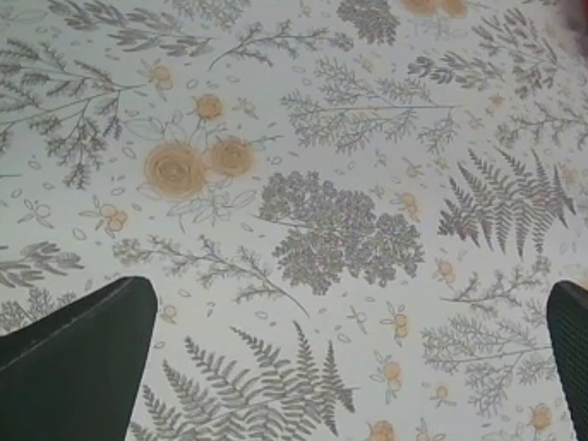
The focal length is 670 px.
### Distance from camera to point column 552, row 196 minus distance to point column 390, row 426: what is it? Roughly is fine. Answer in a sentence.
Taking point column 390, row 426 as the reference, point column 552, row 196 is farther away by 13 centimetres.

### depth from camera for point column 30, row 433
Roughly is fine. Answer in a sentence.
Along the camera's viewing axis, point column 30, row 433 is 10 centimetres out.

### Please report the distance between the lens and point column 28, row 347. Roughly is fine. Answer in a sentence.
Point column 28, row 347 sits 10 centimetres from the camera.

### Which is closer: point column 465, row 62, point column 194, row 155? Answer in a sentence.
Weighing point column 465, row 62 against point column 194, row 155 for camera distance, the nearer is point column 194, row 155.

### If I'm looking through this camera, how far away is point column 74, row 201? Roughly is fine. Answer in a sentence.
The range from the camera to point column 74, row 201 is 42 centimetres.

